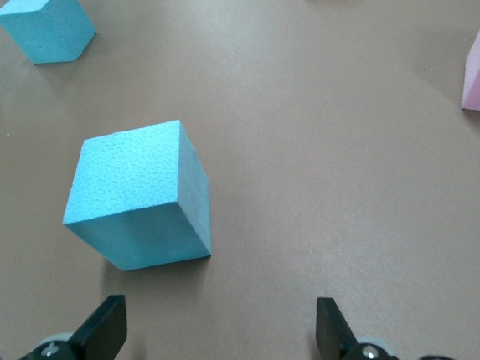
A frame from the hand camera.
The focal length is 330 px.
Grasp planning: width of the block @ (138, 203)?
3.5 in
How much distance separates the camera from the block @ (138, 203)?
6.3 in
